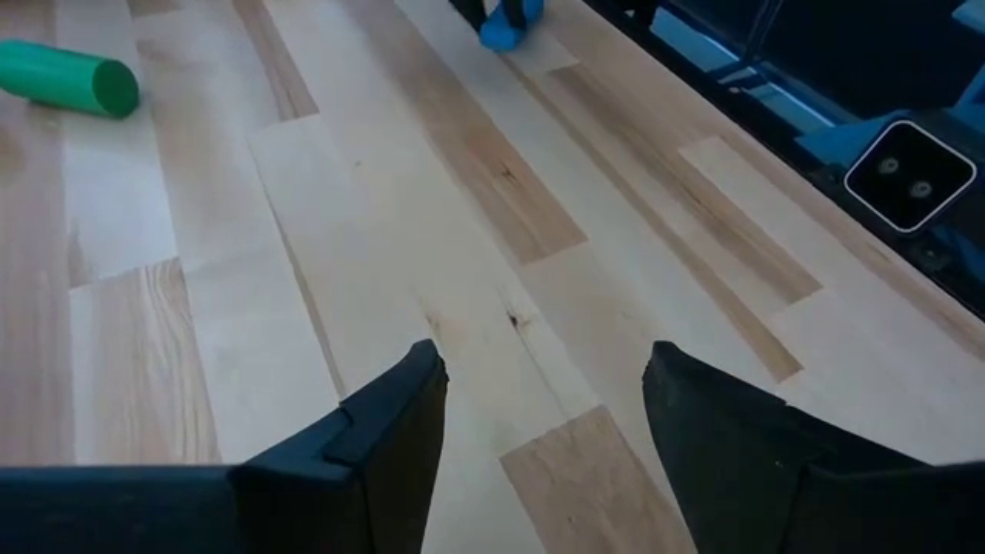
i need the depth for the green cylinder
Approximately 0.259 meters.
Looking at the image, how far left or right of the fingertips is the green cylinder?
0.241 meters to the left, roughly.
